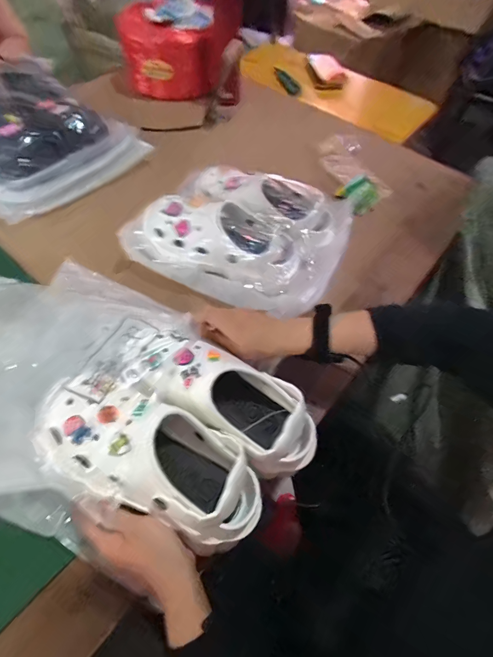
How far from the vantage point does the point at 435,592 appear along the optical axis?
1.831 feet

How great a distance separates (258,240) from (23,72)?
2.005 feet

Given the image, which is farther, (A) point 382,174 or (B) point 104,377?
(A) point 382,174

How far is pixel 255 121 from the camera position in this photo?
112.9 cm

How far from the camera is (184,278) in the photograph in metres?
0.566

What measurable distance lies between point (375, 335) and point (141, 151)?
0.597 metres

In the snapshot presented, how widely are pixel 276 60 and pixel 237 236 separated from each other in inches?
31.40

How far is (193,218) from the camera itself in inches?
21.09

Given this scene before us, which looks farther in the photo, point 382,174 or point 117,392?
point 382,174

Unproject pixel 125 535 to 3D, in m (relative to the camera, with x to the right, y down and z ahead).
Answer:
(-0.114, 0.197, 0.333)

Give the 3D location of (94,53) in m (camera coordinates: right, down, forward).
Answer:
(-0.457, -0.827, 1.056)

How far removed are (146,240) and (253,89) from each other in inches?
28.91

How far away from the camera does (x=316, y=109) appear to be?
0.902 m

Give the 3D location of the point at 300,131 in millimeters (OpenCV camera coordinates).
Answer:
(157, -576, 1026)

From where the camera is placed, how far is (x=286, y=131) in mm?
1070

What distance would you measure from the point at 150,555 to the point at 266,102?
1126 mm

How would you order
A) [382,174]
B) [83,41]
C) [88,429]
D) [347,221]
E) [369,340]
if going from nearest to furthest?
[88,429] → [369,340] → [347,221] → [382,174] → [83,41]

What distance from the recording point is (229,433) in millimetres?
385

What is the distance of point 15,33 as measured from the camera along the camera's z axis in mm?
816

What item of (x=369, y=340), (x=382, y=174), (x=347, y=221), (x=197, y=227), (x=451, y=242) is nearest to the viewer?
(x=369, y=340)

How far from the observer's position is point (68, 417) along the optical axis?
1.208 ft

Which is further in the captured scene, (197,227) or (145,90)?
(145,90)

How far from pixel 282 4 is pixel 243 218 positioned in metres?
2.214
